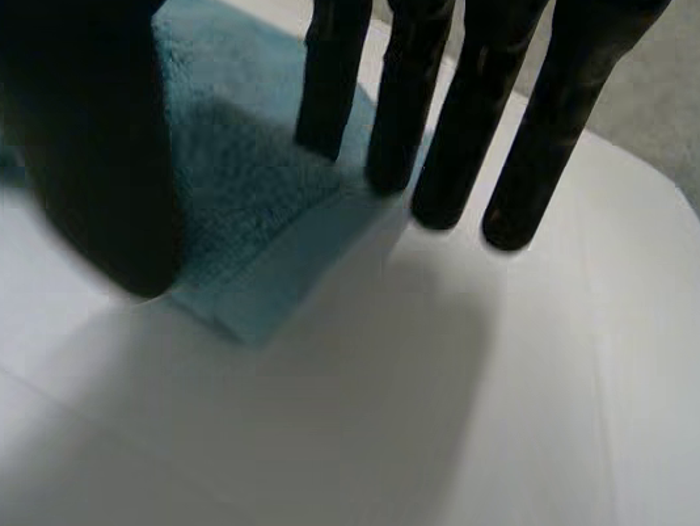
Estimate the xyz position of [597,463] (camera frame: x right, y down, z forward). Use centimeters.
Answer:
(9.2, 7.4, 19.2)

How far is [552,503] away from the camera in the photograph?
0.17 meters

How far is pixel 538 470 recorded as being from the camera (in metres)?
0.18

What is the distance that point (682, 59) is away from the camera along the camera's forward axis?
1.621ft

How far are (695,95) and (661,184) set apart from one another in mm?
98

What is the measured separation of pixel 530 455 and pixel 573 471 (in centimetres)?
1.9

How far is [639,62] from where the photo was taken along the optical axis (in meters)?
0.51

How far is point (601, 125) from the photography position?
0.54 m

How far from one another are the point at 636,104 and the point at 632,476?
1.459 ft

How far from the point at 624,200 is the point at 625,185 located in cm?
3.5

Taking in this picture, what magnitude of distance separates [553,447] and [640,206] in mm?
305

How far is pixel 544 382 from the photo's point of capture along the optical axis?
0.21 meters

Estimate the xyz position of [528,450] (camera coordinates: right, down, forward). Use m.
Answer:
(0.063, 0.066, 0.183)

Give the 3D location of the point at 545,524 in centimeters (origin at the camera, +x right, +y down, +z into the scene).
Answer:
(6.2, 8.3, 16.4)

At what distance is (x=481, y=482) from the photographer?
0.541 feet

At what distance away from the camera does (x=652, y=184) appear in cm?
47.9

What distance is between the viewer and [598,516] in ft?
0.57

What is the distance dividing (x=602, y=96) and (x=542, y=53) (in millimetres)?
76
